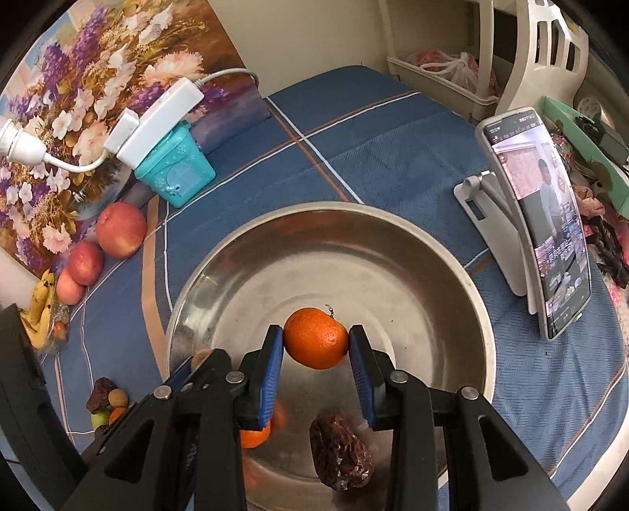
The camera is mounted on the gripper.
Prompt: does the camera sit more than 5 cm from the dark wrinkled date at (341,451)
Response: Yes

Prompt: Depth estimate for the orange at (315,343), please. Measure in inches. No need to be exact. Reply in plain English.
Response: In camera coordinates, the orange at (315,343) has a depth of 4 in.

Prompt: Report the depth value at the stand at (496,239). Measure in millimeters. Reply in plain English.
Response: The stand at (496,239) lies at roughly 153 mm from the camera.

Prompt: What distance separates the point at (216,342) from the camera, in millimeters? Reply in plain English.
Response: The camera is separated from the point at (216,342) by 187 mm.

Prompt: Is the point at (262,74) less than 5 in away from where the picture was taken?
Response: No

